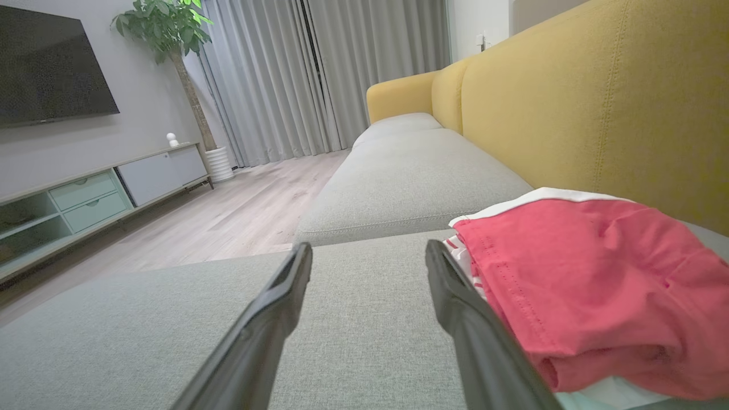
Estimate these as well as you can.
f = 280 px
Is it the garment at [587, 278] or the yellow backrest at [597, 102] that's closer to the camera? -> garment
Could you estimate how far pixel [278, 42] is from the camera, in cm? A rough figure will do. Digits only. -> 322
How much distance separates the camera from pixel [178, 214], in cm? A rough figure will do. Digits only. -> 227
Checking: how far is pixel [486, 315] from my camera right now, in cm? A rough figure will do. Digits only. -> 7
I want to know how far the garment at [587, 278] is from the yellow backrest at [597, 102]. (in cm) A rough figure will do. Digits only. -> 42
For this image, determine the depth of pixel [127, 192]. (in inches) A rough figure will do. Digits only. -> 79
